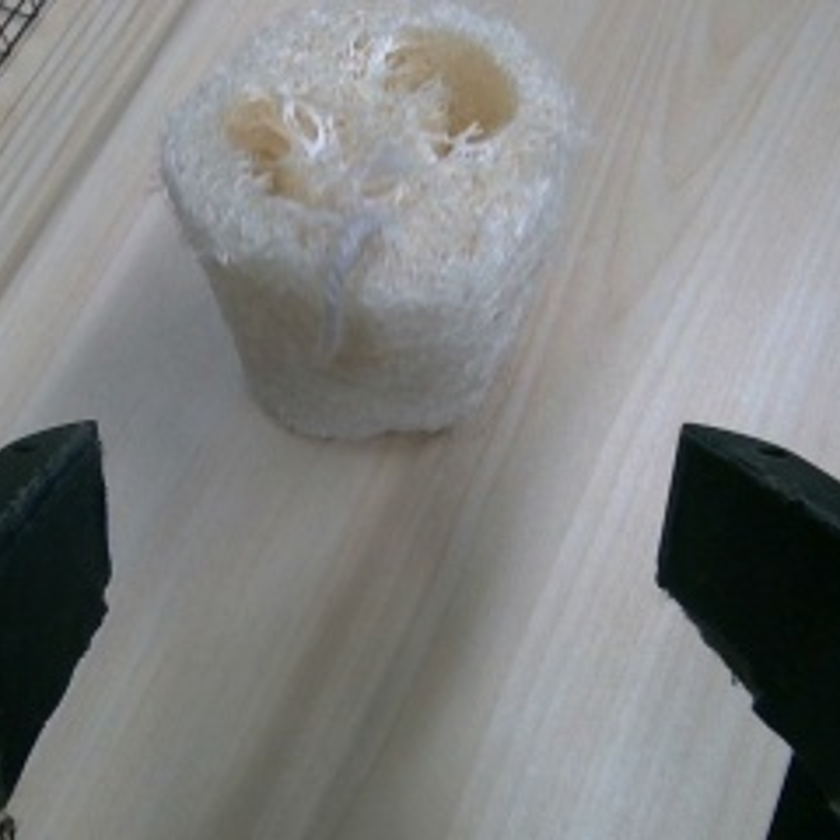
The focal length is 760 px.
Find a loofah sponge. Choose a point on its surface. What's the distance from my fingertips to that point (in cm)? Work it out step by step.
Where the fingertips would meet: at (383, 470), depth ≈ 11.4 cm
Loofah sponge: at (365, 148), depth ≈ 11.0 cm
Ahead = object depth − fingertip depth = 11.0 − 11.4 = -0.4 cm
Right of the fingertips ≈ -0.3 cm
Down from the fingertips ≈ -4.7 cm
Distance = √(ahead² + right² + down²) = √((-0.4)² + (-0.3)² + (-4.7)²) = 4.7 cm
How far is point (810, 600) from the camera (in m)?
0.074
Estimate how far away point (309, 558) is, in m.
0.172
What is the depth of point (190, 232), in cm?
11.0
